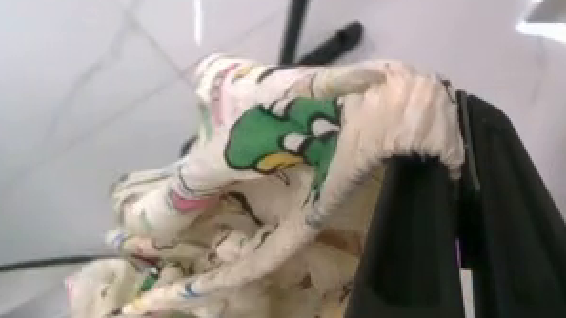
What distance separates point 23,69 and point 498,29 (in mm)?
878

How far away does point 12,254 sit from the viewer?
3.344 ft

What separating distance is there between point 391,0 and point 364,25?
83 mm

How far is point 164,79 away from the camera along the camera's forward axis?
112.1cm

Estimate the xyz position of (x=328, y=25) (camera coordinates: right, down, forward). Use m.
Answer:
(0.090, -0.257, 1.184)

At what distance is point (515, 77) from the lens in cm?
118.7

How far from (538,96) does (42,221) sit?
3.001 ft

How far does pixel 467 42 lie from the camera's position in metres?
1.202

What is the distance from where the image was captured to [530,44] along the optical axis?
121.1cm

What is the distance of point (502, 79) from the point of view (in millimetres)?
1183

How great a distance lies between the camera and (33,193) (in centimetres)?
105.1

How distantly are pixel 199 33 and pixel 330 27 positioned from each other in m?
0.243

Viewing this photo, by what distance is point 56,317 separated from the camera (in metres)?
0.747

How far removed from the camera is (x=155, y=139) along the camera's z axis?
108.9 cm

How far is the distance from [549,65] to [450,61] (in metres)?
0.217

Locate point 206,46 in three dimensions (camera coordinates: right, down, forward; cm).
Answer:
(-13.1, -20.3, 114.4)

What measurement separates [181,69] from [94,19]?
17.5 cm

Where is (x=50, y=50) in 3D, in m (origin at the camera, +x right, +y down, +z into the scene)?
(-0.385, -0.185, 1.122)
